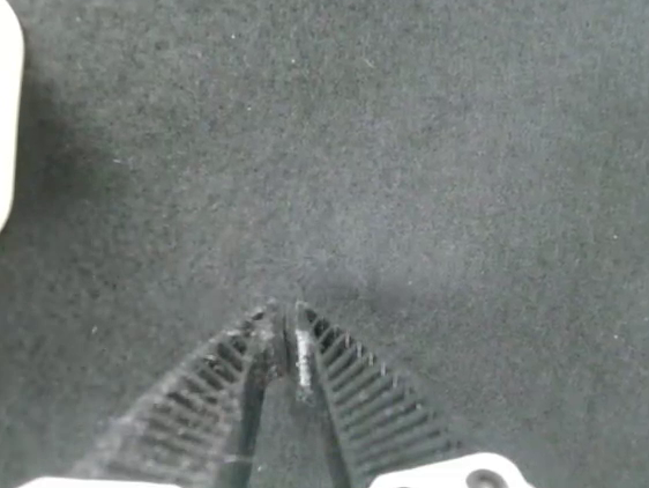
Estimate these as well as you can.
distance from camera to point x=291, y=246?
1) 29 cm
2) 60 cm
3) 14 cm
3
From this vantage point, how far off is point x=229, y=36?
1) 14 cm
2) 29 cm
3) 7 cm
4) 3 cm
1
In this picture, how far from the camera is point x=614, y=289?
1) 7 cm
2) 15 cm
2
i need the depth for point x=248, y=196
1) 7 cm
2) 4 cm
3) 14 cm
4) 2 cm
3
